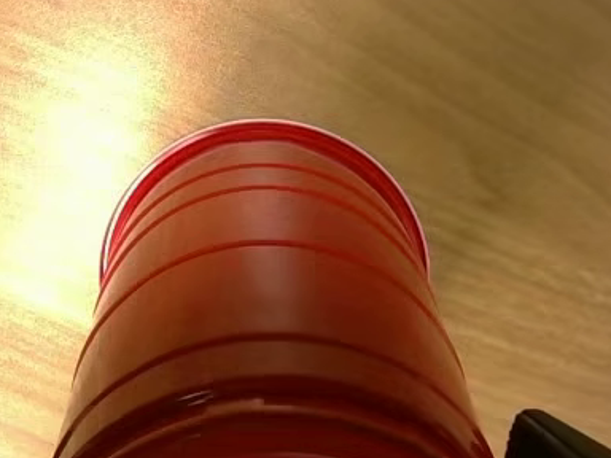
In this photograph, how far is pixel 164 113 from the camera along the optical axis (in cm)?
16.4

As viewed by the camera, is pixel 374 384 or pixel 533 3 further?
pixel 533 3

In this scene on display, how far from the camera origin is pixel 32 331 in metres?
0.180

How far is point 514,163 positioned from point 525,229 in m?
0.020

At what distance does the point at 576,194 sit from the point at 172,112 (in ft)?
0.373

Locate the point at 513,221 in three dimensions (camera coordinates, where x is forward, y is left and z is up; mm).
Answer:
(181, -58, 2)

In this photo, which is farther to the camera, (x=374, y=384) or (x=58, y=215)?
(x=58, y=215)

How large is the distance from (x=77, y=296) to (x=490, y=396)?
130 millimetres

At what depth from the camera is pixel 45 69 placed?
0.519 feet

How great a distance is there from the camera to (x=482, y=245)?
183 millimetres

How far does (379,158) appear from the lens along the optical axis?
0.173 metres

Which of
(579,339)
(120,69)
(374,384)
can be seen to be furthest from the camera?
(579,339)

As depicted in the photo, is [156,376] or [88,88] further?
[88,88]

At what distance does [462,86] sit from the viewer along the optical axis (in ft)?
0.553

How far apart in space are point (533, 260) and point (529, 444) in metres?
0.114

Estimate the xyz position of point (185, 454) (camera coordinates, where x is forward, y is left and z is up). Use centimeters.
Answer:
(6.6, 1.3, -2.5)

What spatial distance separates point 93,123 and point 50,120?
12mm

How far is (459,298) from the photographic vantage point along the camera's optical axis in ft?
0.615

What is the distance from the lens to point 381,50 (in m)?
0.164

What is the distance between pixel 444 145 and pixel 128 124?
0.086 metres

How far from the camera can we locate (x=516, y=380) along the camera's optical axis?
197 millimetres

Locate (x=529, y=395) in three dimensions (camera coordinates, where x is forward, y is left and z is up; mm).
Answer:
(199, -69, -52)

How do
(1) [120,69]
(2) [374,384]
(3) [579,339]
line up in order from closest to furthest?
(2) [374,384], (1) [120,69], (3) [579,339]
